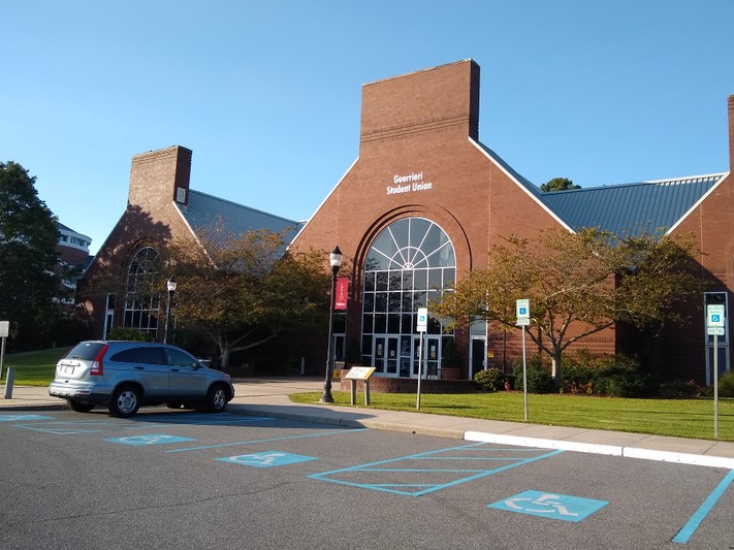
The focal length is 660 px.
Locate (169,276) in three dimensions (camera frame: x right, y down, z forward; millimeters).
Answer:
(-10248, 48, 34860)

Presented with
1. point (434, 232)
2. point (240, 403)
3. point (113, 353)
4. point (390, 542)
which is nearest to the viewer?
point (390, 542)

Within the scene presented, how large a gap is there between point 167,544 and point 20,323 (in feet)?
163

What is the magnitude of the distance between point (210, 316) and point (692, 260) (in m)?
22.9

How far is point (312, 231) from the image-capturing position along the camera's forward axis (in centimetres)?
3898

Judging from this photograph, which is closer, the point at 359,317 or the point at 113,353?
the point at 113,353

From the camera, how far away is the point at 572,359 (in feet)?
93.4

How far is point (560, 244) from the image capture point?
85.5ft

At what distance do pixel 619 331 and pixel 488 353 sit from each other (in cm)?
597

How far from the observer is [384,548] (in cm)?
544

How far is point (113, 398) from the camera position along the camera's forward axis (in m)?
14.2

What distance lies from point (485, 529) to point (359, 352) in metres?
29.9

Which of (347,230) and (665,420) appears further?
(347,230)

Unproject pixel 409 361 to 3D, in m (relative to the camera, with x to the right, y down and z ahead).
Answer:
(2.20, 4.49, 34.42)

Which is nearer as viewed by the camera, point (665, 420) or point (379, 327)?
point (665, 420)

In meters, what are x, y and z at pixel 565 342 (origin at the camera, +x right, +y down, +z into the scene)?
(8.89, 3.01, 29.61)

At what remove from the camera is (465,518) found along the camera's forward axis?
649 cm

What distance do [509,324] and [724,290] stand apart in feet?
34.9

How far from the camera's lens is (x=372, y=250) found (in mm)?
36772

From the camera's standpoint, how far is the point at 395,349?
3500 cm

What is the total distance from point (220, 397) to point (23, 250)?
1487 inches

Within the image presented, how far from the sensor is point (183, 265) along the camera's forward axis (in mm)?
34645

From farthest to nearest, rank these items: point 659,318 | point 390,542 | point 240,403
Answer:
point 659,318, point 240,403, point 390,542
